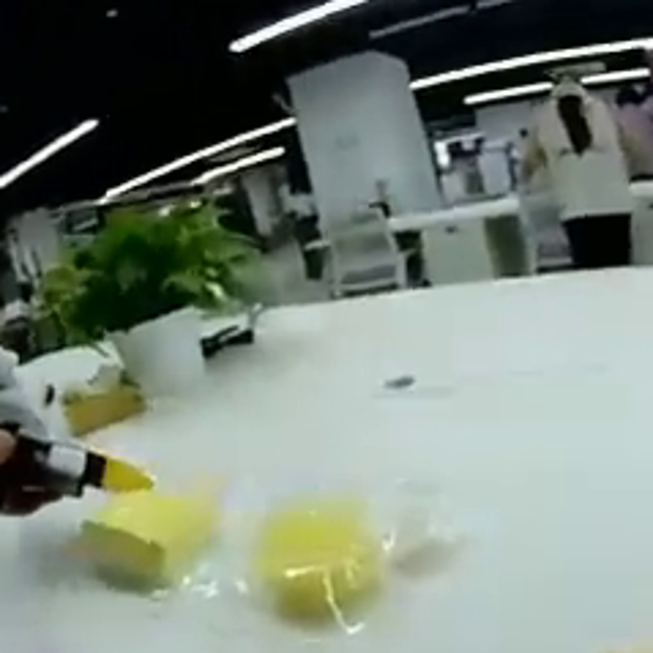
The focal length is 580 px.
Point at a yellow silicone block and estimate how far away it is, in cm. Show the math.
Pixel: (315, 558)
Endpoints: (255, 560), (383, 560)
Size in the image = 383 - 255 = 128 px
Actual size ≈ 8.1 cm
Distance = focal length · actual size / size in the image = 580 · 8.1 / 128 = 36.7 cm
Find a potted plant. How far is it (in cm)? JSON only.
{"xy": [157, 266], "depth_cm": 86.6}
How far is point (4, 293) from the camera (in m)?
5.007
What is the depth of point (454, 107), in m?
5.504
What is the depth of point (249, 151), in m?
5.371
